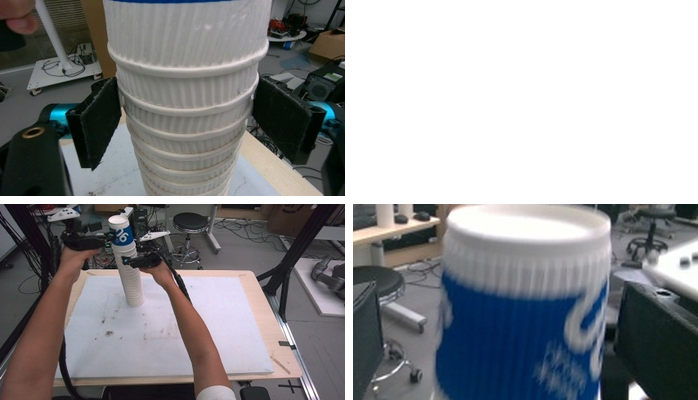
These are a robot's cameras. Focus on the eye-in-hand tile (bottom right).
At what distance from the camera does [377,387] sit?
4.726ft

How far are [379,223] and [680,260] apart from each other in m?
1.494

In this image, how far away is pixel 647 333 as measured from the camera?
0.324 feet

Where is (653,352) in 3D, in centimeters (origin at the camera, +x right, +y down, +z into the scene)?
(3.4, 1.4, 9.6)

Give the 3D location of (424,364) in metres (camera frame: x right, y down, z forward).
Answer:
(-0.518, 0.321, 1.620)

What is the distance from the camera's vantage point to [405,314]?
6.060 feet

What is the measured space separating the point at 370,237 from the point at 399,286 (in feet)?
0.919

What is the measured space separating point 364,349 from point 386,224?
1515 mm

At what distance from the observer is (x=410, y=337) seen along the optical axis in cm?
179.7

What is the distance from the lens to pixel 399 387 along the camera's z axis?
1462 mm

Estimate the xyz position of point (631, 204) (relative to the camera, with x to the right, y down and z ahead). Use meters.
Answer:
(1.238, -1.170, 4.175)

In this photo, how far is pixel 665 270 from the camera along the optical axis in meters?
0.179

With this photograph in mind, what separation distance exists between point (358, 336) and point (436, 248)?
9.675 feet

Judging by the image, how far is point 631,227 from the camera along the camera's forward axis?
4036mm

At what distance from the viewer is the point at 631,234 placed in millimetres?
3928

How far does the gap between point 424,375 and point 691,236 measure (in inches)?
146.16

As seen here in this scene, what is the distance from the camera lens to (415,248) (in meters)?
2.725

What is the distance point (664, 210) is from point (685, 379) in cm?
355.0
